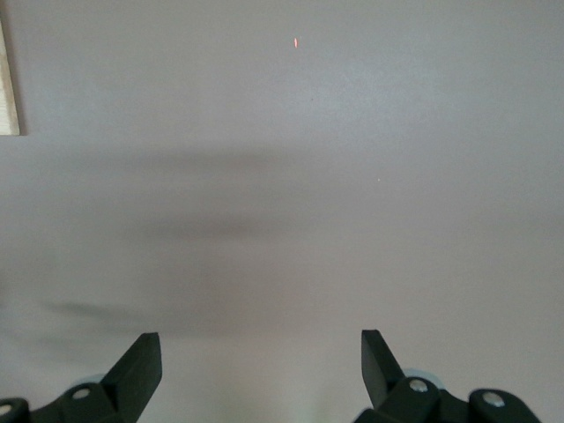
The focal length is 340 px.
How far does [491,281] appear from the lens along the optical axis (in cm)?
55.1

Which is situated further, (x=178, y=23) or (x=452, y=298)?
(x=452, y=298)

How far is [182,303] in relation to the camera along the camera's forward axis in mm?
581

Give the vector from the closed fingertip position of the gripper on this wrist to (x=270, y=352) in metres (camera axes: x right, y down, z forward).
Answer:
(-0.014, 0.185, 0.434)

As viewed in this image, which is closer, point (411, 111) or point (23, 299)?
point (411, 111)

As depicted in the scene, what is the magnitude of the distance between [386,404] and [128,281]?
562 millimetres

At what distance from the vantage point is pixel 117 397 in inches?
4.46

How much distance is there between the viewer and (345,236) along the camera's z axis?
0.54 m

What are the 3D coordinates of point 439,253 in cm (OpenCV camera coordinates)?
(24.8, 6.5, 54.2)

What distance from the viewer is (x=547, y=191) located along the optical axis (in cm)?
51.3

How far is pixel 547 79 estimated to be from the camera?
475 millimetres

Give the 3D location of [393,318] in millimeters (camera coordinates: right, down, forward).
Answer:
(184, 178, 573)

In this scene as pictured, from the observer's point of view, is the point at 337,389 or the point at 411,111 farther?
the point at 337,389

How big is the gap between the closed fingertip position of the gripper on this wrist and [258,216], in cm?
38.0

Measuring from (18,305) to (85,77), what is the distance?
1.356 feet

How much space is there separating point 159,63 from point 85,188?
0.23 metres

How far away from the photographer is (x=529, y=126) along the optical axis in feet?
1.61

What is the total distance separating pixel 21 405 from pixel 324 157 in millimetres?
458

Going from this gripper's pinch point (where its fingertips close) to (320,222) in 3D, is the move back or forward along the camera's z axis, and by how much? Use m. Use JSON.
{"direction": "forward", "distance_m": 0.374}

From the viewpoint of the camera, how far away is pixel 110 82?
49.7cm

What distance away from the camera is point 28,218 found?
553 millimetres

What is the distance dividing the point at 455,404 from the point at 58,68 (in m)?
0.61

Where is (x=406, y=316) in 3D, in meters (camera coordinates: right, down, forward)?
(0.206, 0.175, 0.572)

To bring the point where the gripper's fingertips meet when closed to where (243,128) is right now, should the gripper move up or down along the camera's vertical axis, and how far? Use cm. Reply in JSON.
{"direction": "up", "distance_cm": 18.6}

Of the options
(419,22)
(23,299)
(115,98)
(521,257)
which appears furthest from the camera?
(23,299)

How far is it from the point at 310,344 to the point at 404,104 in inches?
16.45

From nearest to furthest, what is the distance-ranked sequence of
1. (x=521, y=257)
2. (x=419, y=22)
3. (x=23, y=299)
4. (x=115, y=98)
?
(x=419, y=22) < (x=115, y=98) < (x=521, y=257) < (x=23, y=299)
